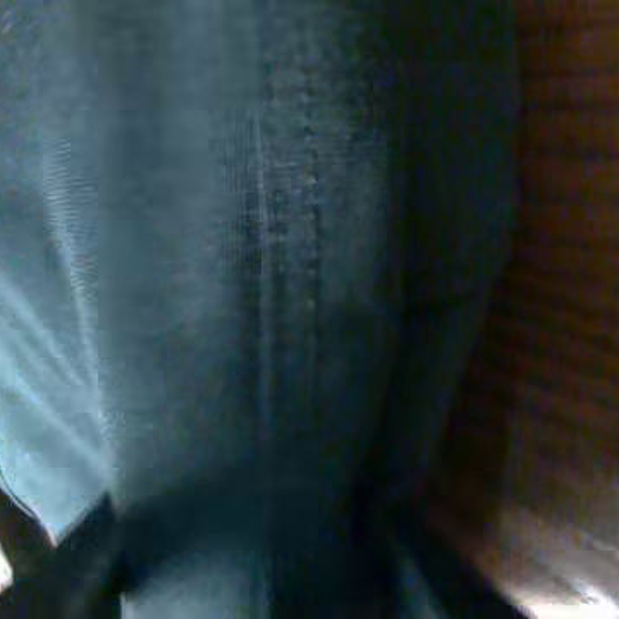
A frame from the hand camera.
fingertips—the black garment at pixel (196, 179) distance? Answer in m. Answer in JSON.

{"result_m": 0.059}

